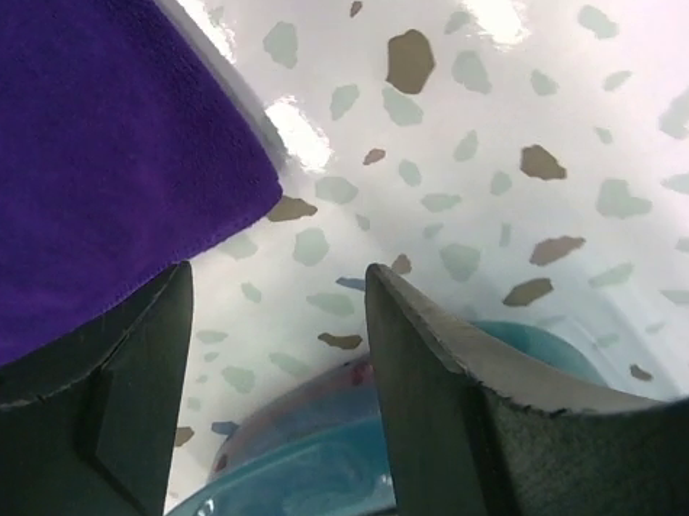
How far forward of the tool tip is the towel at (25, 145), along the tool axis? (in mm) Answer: About 65 mm
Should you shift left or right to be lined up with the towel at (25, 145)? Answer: Left
